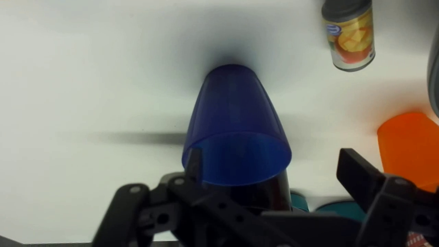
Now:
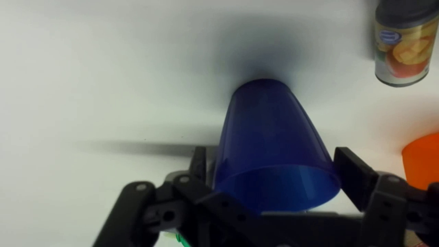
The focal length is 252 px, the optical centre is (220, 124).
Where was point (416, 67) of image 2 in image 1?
[361, 53]
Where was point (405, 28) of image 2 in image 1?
[343, 21]
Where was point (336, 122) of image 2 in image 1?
[310, 107]
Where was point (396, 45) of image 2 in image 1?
[339, 36]
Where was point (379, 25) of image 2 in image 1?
[325, 21]
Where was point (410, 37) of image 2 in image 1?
[349, 29]
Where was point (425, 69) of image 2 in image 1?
[369, 55]
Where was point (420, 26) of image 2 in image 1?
[355, 19]
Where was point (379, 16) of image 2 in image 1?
[324, 13]
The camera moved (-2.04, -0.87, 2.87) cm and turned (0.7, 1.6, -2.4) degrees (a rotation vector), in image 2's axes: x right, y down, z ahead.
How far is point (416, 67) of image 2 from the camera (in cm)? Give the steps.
Same point in image 1: (361, 53)
Lens distortion: small
With the camera's turn undone = (361, 53) rotated by (-0.7, -1.6, 2.4) degrees = (354, 63)
Shift in x = 354 - 416 = -62 px
Pixels from centre = 354 - 220 = 134 px
Depth = (focal length * move right - pixels from centre * move ahead) / shift = (252 * (-2.04) - 134 * 2.87) / (-62) = (-514.08 - 384.58) / (-62) = -898.66 / (-62) = 14.5 cm
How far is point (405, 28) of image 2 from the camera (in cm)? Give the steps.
Same point in image 1: (343, 21)
Lens distortion: small
With the camera's turn undone = (343, 21) rotated by (-0.7, -1.6, 2.4) degrees = (338, 31)
Shift in x = 338 - 405 = -67 px
Pixels from centre = 338 - 220 = 118 px
Depth = (focal length * move right - pixels from centre * move ahead) / shift = (252 * (-2.04) - 118 * 2.87) / (-67) = (-514.08 - 338.66) / (-67) = -852.74 / (-67) = 12.7 cm
